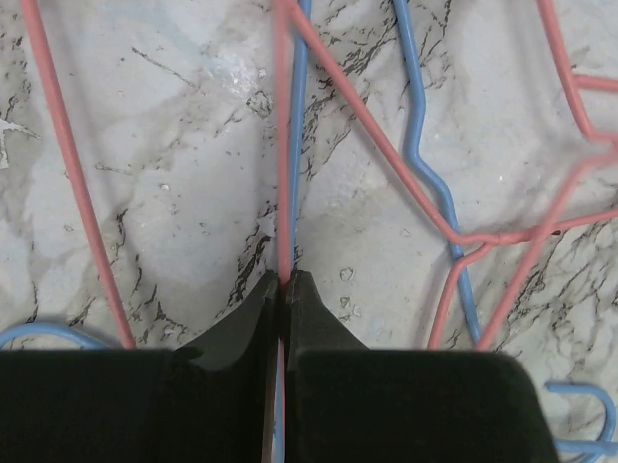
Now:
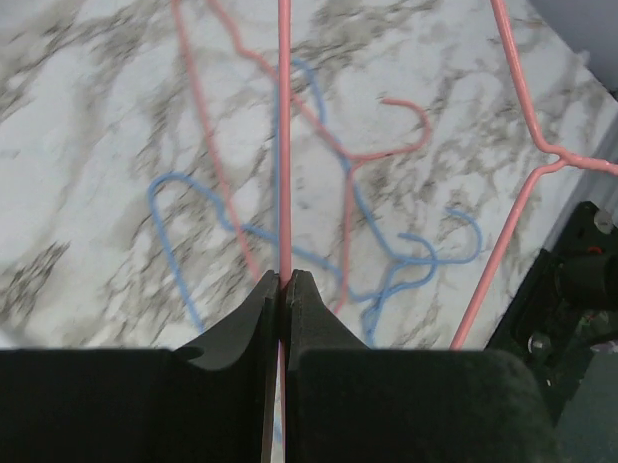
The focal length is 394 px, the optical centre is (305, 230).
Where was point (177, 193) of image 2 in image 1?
hidden
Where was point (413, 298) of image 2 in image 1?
out of view
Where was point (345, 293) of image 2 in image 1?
out of view
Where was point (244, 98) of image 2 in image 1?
[199, 106]
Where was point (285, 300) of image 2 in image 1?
on the gripper
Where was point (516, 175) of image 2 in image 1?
out of view
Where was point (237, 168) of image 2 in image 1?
[193, 291]
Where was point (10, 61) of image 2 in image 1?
out of view
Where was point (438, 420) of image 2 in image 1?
on the gripper
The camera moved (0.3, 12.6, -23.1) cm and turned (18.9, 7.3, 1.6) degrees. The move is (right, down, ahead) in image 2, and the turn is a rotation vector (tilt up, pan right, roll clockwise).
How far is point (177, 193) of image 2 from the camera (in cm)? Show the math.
Same point in image 1: hidden, so can't triangulate
Estimated depth ≈ 33.9 cm
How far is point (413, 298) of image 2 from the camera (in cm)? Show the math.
Same point in image 1: out of view, so can't triangulate
Estimated depth ≈ 39.7 cm
